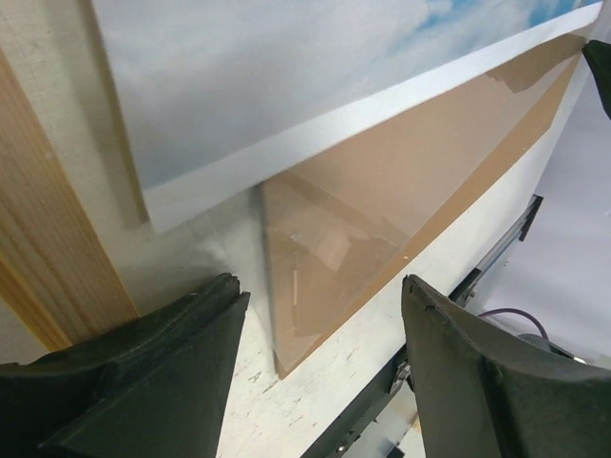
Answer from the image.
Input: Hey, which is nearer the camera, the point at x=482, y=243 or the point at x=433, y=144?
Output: The point at x=433, y=144.
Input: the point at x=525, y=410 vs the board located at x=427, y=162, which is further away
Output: The board located at x=427, y=162.
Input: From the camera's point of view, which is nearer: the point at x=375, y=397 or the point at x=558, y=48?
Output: The point at x=558, y=48.
